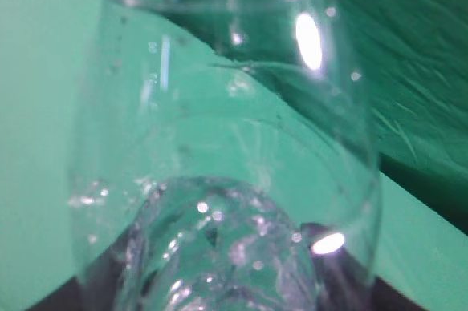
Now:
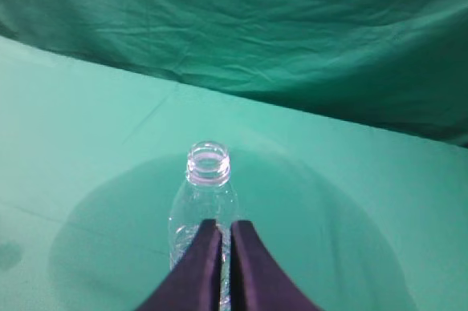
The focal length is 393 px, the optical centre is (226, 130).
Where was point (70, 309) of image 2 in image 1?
out of view
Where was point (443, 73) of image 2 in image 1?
out of view
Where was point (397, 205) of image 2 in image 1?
out of view
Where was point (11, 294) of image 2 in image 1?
out of view
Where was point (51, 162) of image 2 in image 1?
[61, 191]
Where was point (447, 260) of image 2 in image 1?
out of view
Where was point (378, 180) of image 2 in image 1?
out of view
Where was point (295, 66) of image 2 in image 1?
[465, 154]
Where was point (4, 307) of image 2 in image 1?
out of view
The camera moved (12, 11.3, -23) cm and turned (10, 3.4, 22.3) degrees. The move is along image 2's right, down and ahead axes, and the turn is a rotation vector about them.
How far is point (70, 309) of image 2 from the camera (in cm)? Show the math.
In image 1: out of view, so can't triangulate
Depth by eye: about 36.7 cm
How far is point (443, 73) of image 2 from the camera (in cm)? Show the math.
In image 1: out of view, so can't triangulate
Depth by eye: about 59.7 cm
